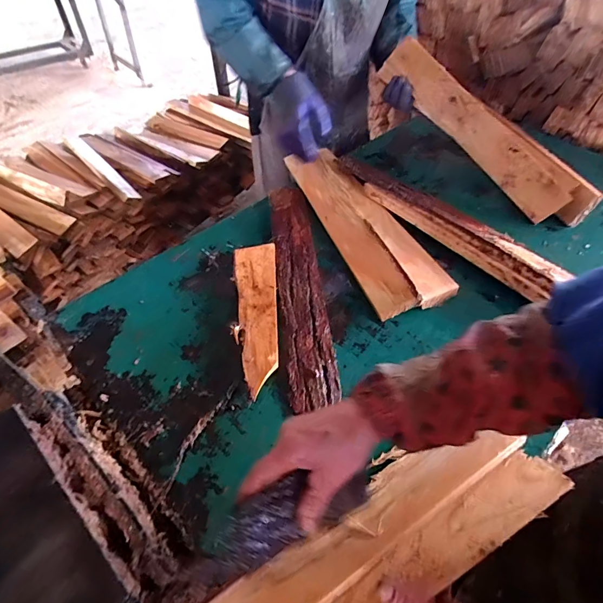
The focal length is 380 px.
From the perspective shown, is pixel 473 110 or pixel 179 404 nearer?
pixel 179 404

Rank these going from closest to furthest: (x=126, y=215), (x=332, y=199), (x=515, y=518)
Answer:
(x=515, y=518)
(x=332, y=199)
(x=126, y=215)

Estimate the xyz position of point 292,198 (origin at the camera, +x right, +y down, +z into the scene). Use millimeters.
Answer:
(-19, -210, 780)

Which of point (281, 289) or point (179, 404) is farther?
point (281, 289)

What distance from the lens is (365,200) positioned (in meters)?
0.769

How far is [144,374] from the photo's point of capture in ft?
1.823

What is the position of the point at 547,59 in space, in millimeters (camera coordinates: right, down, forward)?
(667, -656, 1038)

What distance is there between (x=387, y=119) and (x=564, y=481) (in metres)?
1.449

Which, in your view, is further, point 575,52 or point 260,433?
point 575,52

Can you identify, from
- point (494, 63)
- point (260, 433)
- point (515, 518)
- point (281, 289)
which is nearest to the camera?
point (515, 518)

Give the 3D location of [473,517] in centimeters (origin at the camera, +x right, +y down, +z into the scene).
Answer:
(18.7, 23.5, 41.6)

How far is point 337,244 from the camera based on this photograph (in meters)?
0.704

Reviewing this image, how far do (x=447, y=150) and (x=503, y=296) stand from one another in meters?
0.456

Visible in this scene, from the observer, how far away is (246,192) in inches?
80.87

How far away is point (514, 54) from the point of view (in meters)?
1.046

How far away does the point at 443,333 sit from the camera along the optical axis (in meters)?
0.589

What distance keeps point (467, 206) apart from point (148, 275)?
666 millimetres

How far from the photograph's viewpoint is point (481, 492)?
0.436 metres

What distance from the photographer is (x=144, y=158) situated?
4.959ft

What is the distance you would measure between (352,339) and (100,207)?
1.126 meters

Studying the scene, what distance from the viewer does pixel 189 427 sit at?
0.503 metres

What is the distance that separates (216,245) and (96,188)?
2.712 feet

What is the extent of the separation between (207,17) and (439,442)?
831mm
